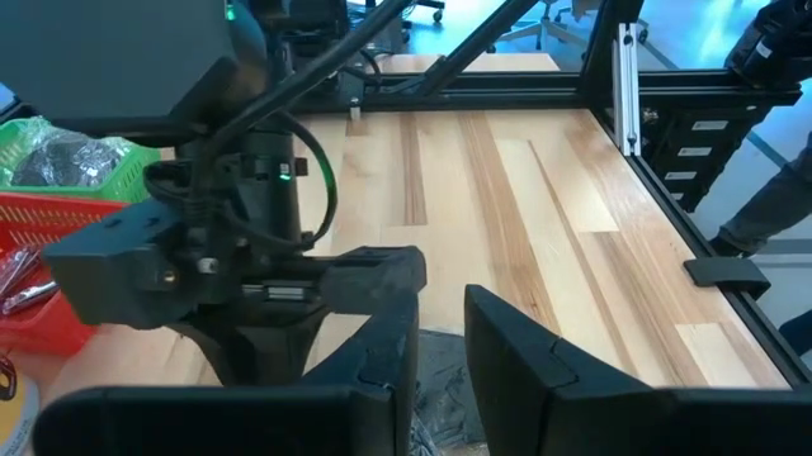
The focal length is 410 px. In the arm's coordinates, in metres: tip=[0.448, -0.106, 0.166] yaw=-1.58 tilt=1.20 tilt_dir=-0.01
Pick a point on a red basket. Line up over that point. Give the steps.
Red basket: at (41, 219)
Where the gripper would land: below the picture
Gap right in the picture ≈ -0.316 m
Gap up in the picture ≈ 0.190 m
Picture right, in the arm's axes = (cos(yaw), sin(yaw)) = (cos(-1.58), sin(-1.58)) = (-0.009, -1.000)
Picture up, in the arm's axes = (-sin(yaw), cos(yaw)) = (1.000, -0.009)
Move = gap right * picture right + gap up * picture up = -0.316 * (-0.009, -1.000) + 0.190 * (1.000, -0.009) = (0.193, 0.314) m
New position = tip + move = (0.448, -0.106) + (0.193, 0.314) = (0.641, 0.208) m
Distance to move = sqrt(0.193^2 + 0.314^2) = 0.369 m
Lined up already (within 0.02 m)? 0.369 >= 0.02, so no
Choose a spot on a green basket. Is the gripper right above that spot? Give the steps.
Green basket: at (122, 189)
Where the gripper would land: below the picture
Gap right in the picture ≈ -0.262 m
Gap up in the picture ≈ 0.224 m
Picture right, in the arm's axes = (cos(yaw), sin(yaw)) = (cos(-1.58), sin(-1.58)) = (-0.009, -1.000)
Picture up, in the arm's axes = (-sin(yaw), cos(yaw)) = (1.000, -0.009)
Move = gap right * picture right + gap up * picture up = -0.262 * (-0.009, -1.000) + 0.224 * (1.000, -0.009) = (0.226, 0.260) m
New position = tip + move = (0.448, -0.106) + (0.226, 0.260) = (0.674, 0.154) m
Distance to move = sqrt(0.226^2 + 0.260^2) = 0.344 m
Lined up (within 0.02 m)? 0.344 >= 0.02, so no
